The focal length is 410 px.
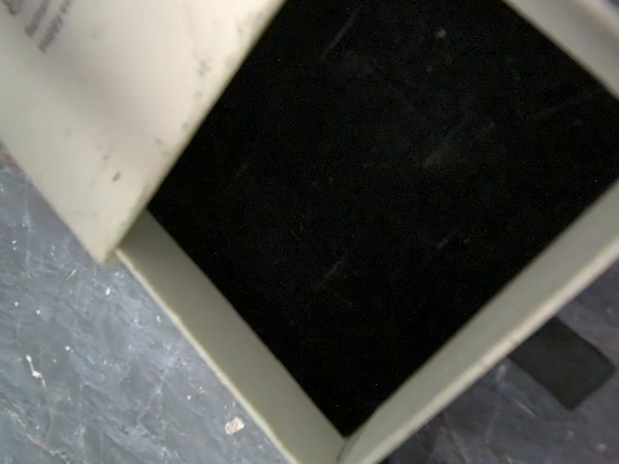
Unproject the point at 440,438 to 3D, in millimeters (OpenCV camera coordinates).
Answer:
(31, 45, 94)

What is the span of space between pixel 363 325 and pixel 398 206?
0.028m

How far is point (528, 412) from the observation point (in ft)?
0.281

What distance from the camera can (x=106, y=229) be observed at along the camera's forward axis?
7.7 centimetres

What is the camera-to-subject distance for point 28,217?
13.2cm

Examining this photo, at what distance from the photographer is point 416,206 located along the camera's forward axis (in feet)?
0.284

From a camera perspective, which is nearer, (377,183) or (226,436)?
(377,183)

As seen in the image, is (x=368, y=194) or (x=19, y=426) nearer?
(x=368, y=194)

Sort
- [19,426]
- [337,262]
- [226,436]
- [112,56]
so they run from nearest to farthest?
[112,56] < [337,262] < [226,436] < [19,426]

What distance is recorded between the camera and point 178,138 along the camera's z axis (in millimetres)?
69

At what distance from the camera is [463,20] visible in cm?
7.7

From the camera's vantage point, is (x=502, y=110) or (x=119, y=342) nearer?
(x=502, y=110)

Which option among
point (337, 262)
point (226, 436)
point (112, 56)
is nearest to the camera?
point (112, 56)

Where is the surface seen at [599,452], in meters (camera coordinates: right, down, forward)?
(0.061, 0.043, 0.082)

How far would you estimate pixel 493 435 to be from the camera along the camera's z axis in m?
0.089

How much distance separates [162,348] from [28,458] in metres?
0.074

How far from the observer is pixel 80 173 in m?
0.078

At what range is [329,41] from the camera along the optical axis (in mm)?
86

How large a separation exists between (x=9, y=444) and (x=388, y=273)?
0.488 ft

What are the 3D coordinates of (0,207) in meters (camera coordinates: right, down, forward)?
(-0.099, -0.007, 0.136)

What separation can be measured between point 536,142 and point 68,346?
14.2cm

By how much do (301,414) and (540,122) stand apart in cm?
7.3

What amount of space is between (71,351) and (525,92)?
14.3 cm
